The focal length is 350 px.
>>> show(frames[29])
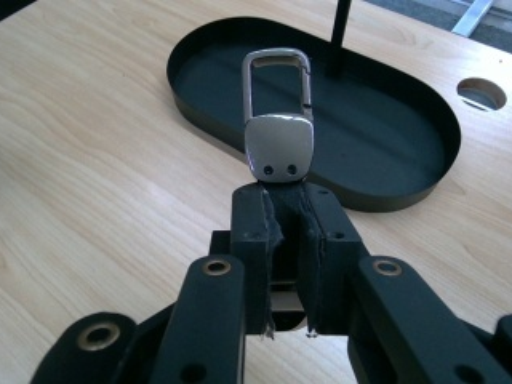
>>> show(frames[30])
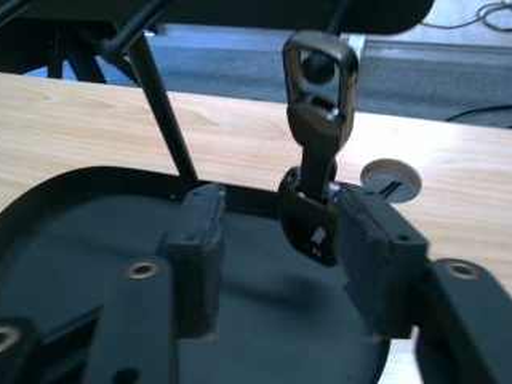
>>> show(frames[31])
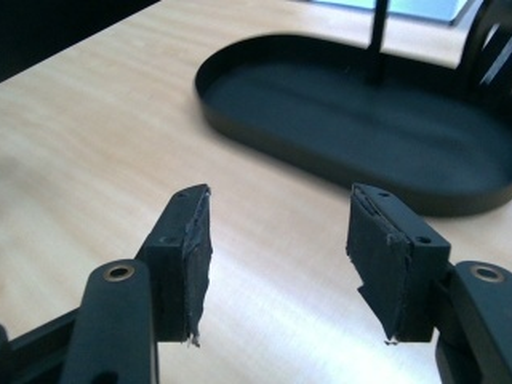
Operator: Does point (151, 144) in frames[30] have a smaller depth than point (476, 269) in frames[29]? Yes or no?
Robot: No
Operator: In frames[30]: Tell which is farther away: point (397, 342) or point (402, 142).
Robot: Point (402, 142)
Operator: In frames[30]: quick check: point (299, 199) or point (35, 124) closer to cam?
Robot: Point (299, 199)
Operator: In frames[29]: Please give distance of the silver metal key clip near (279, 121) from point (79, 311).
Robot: 0.234 m
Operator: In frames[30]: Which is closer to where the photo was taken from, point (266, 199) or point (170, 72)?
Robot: Point (266, 199)
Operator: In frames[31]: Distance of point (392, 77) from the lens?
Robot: 0.341 m
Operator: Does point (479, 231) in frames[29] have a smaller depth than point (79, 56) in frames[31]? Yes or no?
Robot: Yes
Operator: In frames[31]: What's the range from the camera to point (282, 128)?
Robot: 0.319 m
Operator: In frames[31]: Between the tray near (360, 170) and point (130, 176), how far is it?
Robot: 0.190 m
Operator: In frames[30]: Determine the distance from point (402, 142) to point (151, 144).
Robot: 0.245 m
